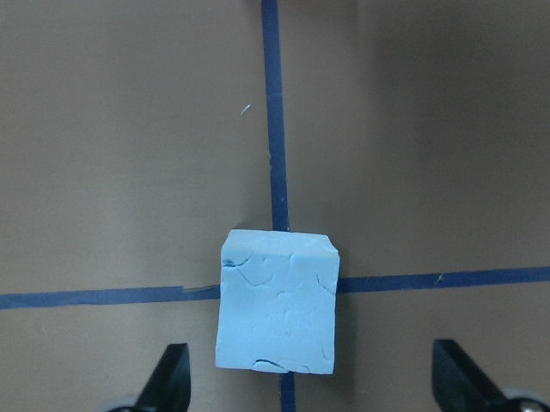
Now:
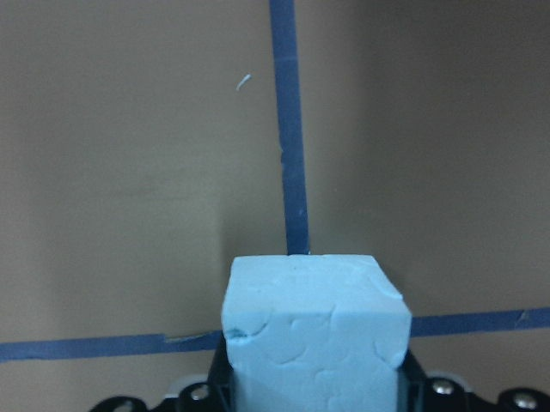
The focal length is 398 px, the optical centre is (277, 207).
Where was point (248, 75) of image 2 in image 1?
[249, 105]
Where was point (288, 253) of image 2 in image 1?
[270, 229]
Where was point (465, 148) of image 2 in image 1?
[395, 158]
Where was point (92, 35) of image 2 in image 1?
[144, 75]
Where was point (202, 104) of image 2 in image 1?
[217, 123]
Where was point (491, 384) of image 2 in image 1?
[418, 329]
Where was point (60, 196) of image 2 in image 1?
[114, 184]
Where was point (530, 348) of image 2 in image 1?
[445, 302]
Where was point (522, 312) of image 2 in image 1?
[440, 275]
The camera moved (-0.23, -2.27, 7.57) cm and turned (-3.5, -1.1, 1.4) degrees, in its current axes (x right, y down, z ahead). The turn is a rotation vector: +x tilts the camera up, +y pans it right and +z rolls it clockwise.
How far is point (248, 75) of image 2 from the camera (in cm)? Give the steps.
Match in image 1: (249, 105)
Lens distortion: small
Without the rotation = (249, 105) rotated by (3.5, 1.1, -1.4) degrees = (253, 79)
Shift in x = 253 − 248 = 5 px, too small to triangulate
Estimated depth ≈ 16.5 cm
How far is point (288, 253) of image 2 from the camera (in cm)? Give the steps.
Match in image 1: (270, 229)
Lens distortion: small
Without the rotation = (270, 229) rotated by (3.5, 1.1, -1.4) degrees = (278, 205)
Shift in y = 205 − 253 = -48 px
Pixels from centre = 205 − 207 = -2 px
Depth = (focal length × move down − pixels from centre × move ahead) ÷ shift = (398 × (-2.27) − (-2) × 7.57) ÷ (-48) = (-903.46 − (-15.14)) ÷ (-48) = -888.32 ÷ (-48) = 18.5 cm
